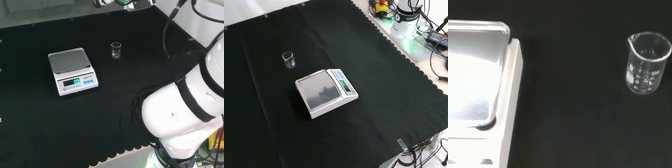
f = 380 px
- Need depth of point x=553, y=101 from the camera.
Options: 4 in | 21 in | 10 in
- 21 in
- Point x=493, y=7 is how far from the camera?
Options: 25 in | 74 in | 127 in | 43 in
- 25 in
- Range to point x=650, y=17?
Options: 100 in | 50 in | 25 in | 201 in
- 25 in
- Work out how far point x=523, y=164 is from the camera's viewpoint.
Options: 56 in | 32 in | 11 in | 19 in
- 19 in
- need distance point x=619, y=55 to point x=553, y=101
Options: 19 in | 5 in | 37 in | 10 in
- 5 in
